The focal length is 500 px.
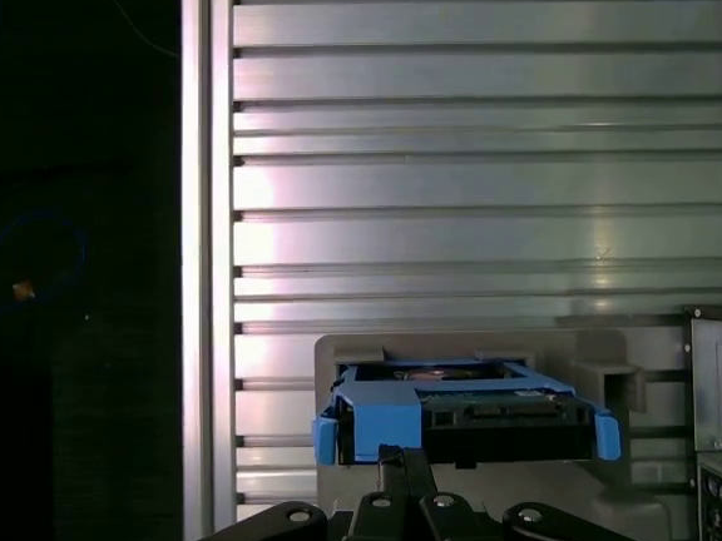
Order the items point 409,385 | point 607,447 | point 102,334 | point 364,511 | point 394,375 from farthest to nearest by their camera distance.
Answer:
1. point 102,334
2. point 394,375
3. point 409,385
4. point 607,447
5. point 364,511

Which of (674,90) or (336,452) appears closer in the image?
(336,452)

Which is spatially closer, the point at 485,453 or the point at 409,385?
the point at 485,453

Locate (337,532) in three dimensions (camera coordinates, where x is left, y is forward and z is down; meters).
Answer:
(0.005, 0.106, 0.056)

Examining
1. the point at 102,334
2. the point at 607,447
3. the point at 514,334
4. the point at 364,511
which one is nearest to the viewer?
the point at 364,511

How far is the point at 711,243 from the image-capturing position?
13.69 inches

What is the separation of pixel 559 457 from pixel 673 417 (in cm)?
21.2

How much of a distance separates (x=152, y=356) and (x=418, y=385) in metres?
1.04

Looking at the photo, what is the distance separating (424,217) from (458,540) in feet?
0.91

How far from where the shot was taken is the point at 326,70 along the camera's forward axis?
14.07 inches

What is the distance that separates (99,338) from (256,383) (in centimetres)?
95.4

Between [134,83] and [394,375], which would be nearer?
[394,375]

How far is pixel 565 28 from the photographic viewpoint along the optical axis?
0.35 meters

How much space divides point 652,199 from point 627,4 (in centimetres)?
14.5

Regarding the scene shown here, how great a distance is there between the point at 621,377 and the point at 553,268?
0.09m

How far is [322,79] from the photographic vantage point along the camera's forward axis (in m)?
0.36

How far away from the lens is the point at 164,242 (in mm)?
1144

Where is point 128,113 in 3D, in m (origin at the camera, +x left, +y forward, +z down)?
(0.541, 1.162, -0.367)

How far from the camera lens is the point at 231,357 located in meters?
0.35

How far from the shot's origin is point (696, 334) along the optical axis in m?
0.34

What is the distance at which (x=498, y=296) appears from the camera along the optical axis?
1.146 feet

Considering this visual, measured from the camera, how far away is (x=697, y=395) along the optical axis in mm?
333

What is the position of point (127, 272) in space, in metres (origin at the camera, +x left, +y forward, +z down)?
(0.536, 1.147, 0.004)
